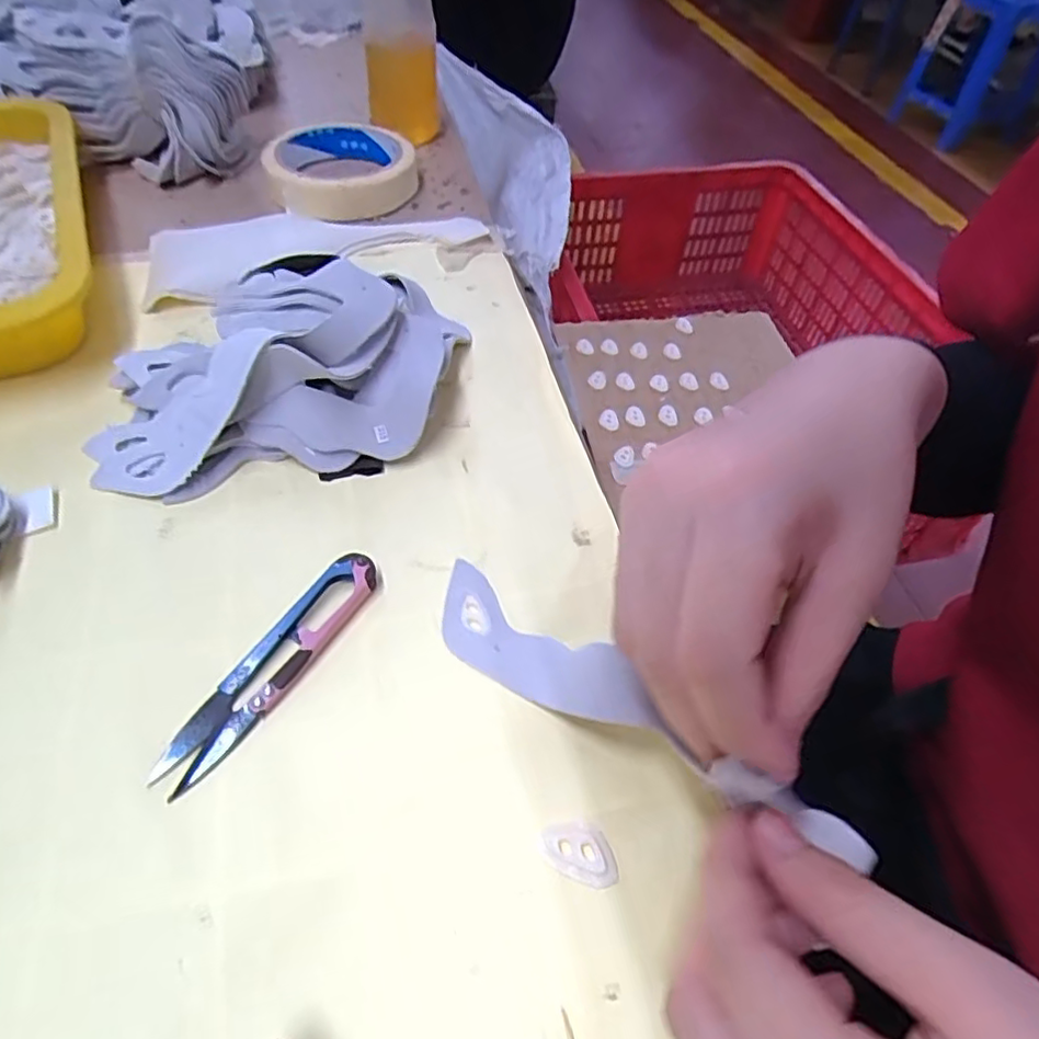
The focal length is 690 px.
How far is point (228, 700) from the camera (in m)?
0.24
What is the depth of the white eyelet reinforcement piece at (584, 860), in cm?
21.4
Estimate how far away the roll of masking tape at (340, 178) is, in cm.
46.1
